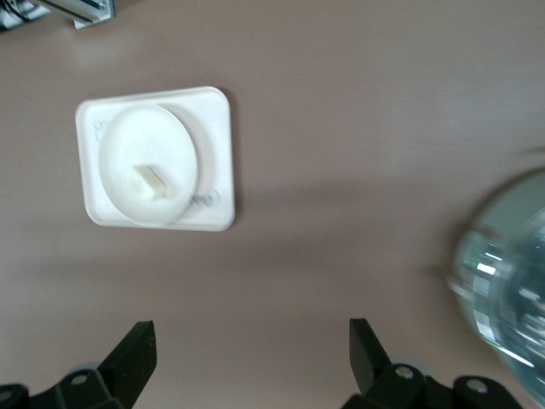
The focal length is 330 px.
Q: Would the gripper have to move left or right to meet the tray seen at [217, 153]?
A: left
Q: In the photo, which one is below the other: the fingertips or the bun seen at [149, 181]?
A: the fingertips
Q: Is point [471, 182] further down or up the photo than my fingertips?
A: up
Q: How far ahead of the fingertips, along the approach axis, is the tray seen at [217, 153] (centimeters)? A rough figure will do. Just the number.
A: 37
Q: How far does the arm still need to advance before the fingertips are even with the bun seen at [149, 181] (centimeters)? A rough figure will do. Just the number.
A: 39
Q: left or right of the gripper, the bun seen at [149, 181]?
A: left
